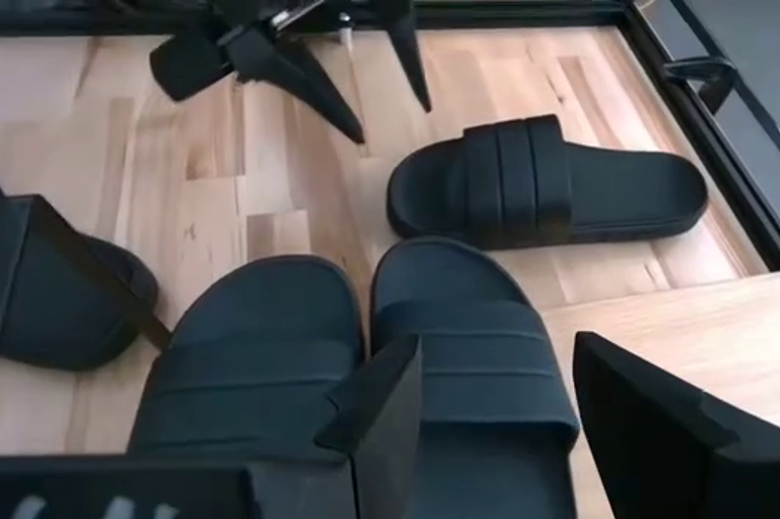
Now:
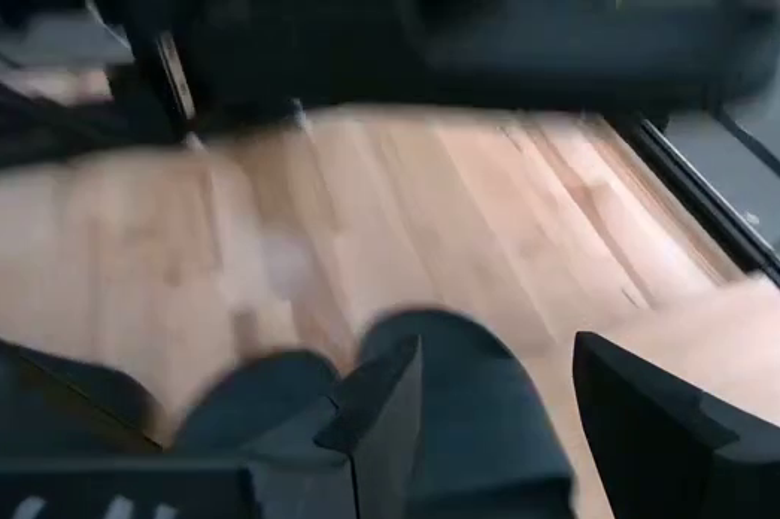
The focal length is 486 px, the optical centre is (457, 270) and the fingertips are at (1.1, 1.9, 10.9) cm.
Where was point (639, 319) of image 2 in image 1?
[658, 295]
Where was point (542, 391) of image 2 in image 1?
[554, 342]
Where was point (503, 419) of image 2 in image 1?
[515, 362]
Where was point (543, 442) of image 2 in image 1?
[551, 390]
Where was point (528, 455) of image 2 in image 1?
[536, 400]
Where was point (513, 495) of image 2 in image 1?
[514, 435]
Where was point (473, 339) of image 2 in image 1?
[493, 280]
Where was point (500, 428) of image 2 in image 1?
[511, 369]
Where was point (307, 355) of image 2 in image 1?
[319, 265]
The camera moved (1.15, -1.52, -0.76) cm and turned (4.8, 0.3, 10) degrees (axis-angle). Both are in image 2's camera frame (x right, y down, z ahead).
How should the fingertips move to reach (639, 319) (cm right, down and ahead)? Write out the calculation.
Match in image 1: (658, 295)
Lens distortion: small
With the camera's turn undone = (658, 295) rotated by (-4.8, -0.3, -10) degrees = (661, 300)
Parallax in x = 661 - 639 = 22 px
Pixels from centre = 661 - 457 = 204 px
Depth = (focal length * move right - pixels from centre * move ahead) / parallax = (486 * 1.15 - 204 * (-0.76)) / 22 = (558.9 - (-155.04)) / 22 = 713.94 / 22 = 32.5 cm
Right of the camera = (x - centre x) * depth / focal length = (639 - 457) * 32.5 / 486 = 12.2 cm
Down from the camera = (y - centre y) * depth / focal length = (319 - 270) * 32.5 / 486 = 3.3 cm
From the fingertips = (right, down, depth) - fingertips = (12.2, 3.3, 32.5) - (1.1, 1.9, 10.9) = (11.1, 1.4, 21.6) cm
Between the fingers? no
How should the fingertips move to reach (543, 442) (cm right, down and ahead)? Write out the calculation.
Match in image 1: (551, 390)
Lens distortion: small
With the camera's turn undone = (551, 390) rotated by (-4.8, -0.3, -10) degrees = (574, 415)
Parallax in x = 574 - 543 = 31 px
Pixels from centre = 574 - 457 = 117 px
Depth = (focal length * move right - pixels from centre * move ahead) / parallax = (486 * 1.15 - 117 * (-0.76)) / 31 = (558.9 - (-88.92)) / 31 = 647.82 / 31 = 20.9 cm
Right of the camera = (x - centre x) * depth / focal length = (543 - 457) * 20.9 / 486 = 3.7 cm
Down from the camera = (y - centre y) * depth / focal length = (442 - 270) * 20.9 / 486 = 7.4 cm
From the fingertips = (right, down, depth) - fingertips = (3.7, 7.4, 20.9) - (1.1, 1.9, 10.9) = (2.6, 5.5, 10.0) cm
Between the fingers? no
